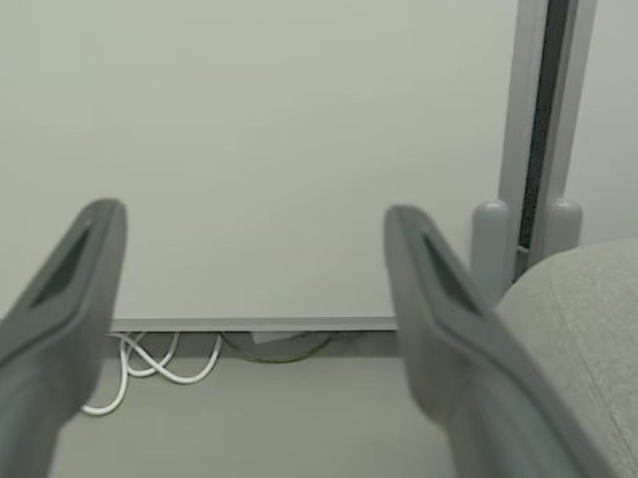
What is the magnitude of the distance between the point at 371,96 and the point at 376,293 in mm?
258

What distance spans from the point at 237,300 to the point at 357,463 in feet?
0.80

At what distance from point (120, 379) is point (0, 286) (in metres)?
0.20

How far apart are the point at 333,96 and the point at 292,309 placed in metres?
0.29

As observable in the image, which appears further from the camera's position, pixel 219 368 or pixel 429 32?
pixel 219 368

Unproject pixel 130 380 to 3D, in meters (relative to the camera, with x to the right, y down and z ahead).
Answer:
(-0.253, 0.189, 0.878)

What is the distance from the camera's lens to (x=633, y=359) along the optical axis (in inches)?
14.95

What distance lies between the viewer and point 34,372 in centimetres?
7.5

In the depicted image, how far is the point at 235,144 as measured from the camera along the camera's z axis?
29.19 inches

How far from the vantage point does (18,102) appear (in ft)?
2.33

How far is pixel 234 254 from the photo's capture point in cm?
81.3

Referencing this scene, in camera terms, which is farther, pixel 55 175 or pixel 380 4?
pixel 55 175

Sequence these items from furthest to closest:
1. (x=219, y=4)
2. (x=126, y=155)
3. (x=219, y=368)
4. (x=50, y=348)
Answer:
(x=219, y=368)
(x=126, y=155)
(x=219, y=4)
(x=50, y=348)

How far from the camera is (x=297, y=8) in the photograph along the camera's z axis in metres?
0.67

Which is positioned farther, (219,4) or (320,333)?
(320,333)

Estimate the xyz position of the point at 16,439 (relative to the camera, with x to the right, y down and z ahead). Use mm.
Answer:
(-33, 22, 70)

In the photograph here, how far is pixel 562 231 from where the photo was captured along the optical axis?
0.80m

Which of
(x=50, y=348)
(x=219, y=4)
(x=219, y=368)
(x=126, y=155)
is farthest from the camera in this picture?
(x=219, y=368)

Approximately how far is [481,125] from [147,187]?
0.39 m

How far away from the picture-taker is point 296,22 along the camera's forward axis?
675 millimetres

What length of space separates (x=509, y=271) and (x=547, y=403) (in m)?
0.79

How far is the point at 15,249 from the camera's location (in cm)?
80.5

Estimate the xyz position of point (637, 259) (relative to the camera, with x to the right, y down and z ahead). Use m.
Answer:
(0.214, 0.013, 0.467)
